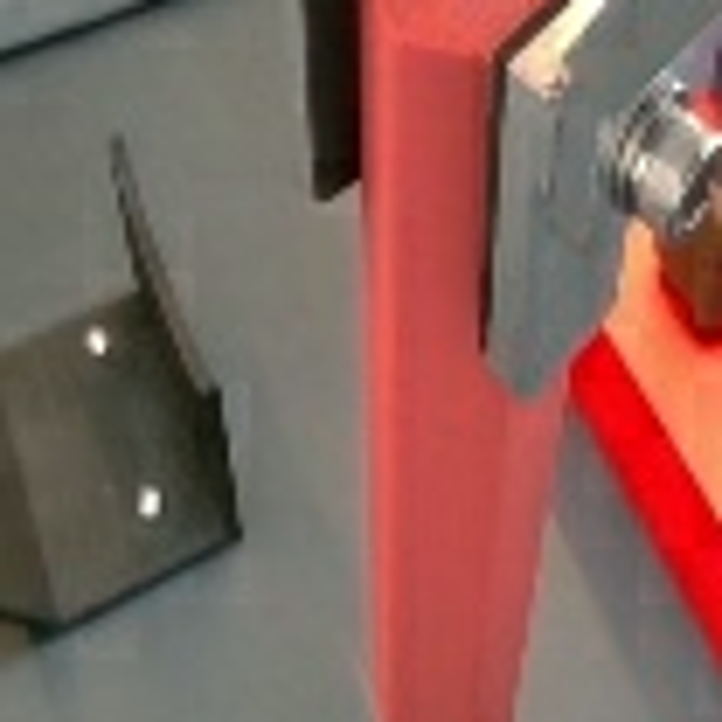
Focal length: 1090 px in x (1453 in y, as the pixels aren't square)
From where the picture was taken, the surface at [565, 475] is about 46.4 cm away.
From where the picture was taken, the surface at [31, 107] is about 60.0 cm away.
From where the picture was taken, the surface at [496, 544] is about 17.9 cm away.
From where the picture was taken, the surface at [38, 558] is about 44.0 cm away.
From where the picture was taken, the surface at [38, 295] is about 52.9 cm away.
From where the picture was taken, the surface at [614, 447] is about 45.7 cm away.
